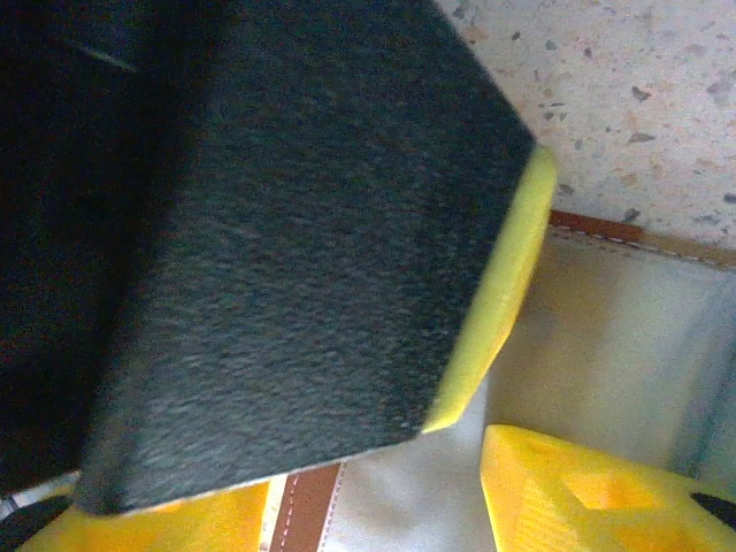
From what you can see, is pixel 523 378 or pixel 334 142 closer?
pixel 334 142

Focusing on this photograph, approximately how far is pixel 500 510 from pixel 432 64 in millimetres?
77

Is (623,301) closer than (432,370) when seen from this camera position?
No

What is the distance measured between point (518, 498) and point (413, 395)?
3.7 cm

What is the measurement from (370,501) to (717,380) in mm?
81

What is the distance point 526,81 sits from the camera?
88 millimetres

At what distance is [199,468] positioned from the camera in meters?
0.04

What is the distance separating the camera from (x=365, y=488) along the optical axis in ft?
0.38

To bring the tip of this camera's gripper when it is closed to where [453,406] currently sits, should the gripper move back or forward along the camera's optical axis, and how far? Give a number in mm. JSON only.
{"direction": "back", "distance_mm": 39}

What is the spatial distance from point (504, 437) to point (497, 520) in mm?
17

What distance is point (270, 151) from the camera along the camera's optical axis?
3.6 centimetres

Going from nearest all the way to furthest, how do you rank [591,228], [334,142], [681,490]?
1. [334,142]
2. [681,490]
3. [591,228]

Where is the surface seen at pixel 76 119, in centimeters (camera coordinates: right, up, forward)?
(-2.4, 1.3, 3.6)

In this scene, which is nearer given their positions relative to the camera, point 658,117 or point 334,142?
point 334,142

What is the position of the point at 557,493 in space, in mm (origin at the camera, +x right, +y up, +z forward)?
(27, -30, 63)

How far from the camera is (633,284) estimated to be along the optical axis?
82 millimetres

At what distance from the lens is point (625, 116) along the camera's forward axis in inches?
3.15

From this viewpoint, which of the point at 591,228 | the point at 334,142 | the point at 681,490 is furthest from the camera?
the point at 591,228

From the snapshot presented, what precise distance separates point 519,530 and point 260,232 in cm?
6.6

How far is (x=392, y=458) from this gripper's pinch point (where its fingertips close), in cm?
1.9

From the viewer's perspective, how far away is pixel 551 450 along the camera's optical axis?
7.7 centimetres

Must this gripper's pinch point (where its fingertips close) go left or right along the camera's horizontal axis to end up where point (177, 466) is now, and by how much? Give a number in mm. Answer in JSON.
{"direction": "left", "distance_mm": 19}

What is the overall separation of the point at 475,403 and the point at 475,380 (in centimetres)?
4.6

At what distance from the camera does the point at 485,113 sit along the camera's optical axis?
0.144ft

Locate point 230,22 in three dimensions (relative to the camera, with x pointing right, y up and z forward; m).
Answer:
(-0.010, 0.019, 0.033)

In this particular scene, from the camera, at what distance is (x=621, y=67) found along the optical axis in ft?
0.26

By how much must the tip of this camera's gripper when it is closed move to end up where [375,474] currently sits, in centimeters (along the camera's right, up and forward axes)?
(0.0, -1.4, 2.0)
